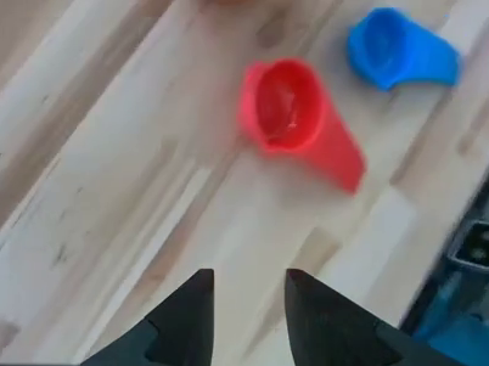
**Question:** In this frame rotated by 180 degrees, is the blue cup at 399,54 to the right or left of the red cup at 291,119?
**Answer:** left

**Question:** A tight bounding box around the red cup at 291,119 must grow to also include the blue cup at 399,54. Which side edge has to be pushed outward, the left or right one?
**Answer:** right

